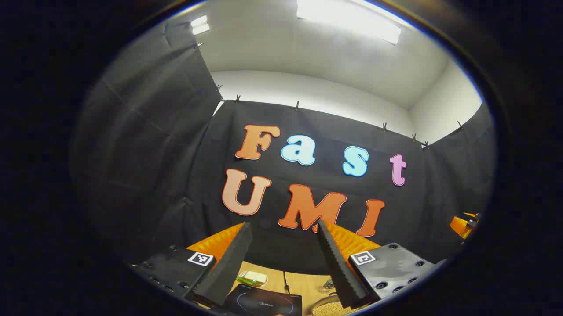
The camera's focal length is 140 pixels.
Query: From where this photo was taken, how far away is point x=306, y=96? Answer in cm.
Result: 162.8 cm
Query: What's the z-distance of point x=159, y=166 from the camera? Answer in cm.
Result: 54.0 cm
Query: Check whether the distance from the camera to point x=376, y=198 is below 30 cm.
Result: no
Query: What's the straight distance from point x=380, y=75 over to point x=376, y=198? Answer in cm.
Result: 200.5 cm
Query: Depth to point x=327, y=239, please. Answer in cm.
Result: 9.8 cm
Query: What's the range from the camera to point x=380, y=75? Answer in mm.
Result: 1318 mm
